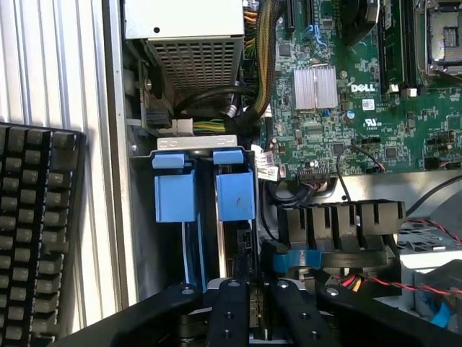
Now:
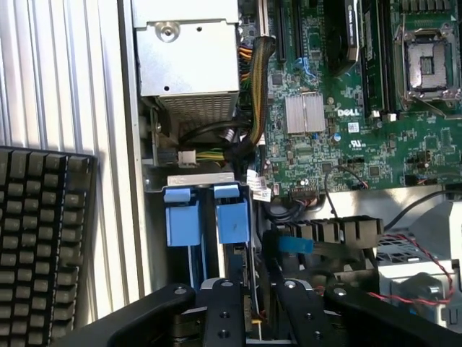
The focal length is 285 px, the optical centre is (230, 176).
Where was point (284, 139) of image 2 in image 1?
[291, 117]
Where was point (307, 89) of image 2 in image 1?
[318, 61]
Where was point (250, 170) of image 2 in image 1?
[254, 146]
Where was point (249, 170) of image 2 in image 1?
[253, 146]
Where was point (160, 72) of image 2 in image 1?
[149, 12]
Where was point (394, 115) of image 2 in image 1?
[414, 90]
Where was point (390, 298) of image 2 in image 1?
[413, 290]
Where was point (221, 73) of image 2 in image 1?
[223, 13]
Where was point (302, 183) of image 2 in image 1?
[312, 165]
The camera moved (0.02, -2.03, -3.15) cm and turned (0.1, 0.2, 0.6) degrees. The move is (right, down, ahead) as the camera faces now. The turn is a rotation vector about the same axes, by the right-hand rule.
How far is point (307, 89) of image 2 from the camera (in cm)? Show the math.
In image 1: (318, 61)
Lens distortion: small
Without the rotation = (318, 61) rotated by (-0.1, -0.2, -0.6) degrees = (316, 61)
Shift in y = 61 - 89 = -28 px
Pixels from centre = 61 - 176 = -115 px
Depth = (focal length × move down - pixels from centre × move ahead) / shift = (285 × (-2.03) - (-115) × (-3.15)) / (-28) = (-578.55 - 362.25) / (-28) = -940.8 / (-28) = 33.6 cm
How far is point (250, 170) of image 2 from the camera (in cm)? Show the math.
In image 1: (254, 146)
Lens distortion: small
Without the rotation = (254, 146) rotated by (-0.1, -0.2, -0.6) degrees = (253, 146)
Shift in y = 146 - 170 = -24 px
Pixels from centre = 146 - 176 = -30 px
Depth = (focal length × move down - pixels from centre × move ahead) / shift = (285 × (-2.03) - (-30) × (-3.15)) / (-24) = (-578.55 - 94.5) / (-24) = -673.05 / (-24) = 28.0 cm
